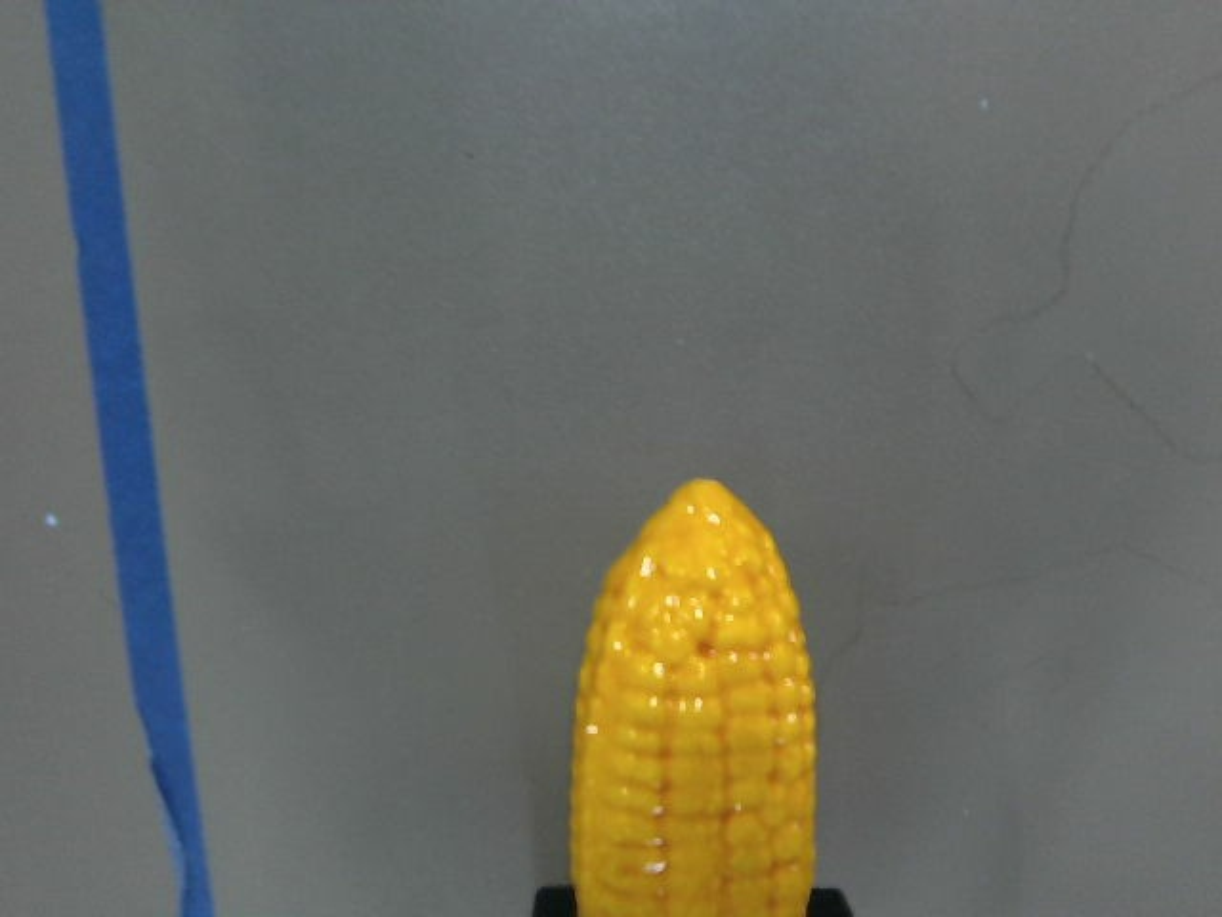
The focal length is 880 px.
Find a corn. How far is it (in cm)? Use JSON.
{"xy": [694, 730], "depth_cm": 13.0}
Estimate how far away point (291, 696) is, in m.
0.17
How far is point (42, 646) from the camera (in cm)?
17.3
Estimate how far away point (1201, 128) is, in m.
0.16
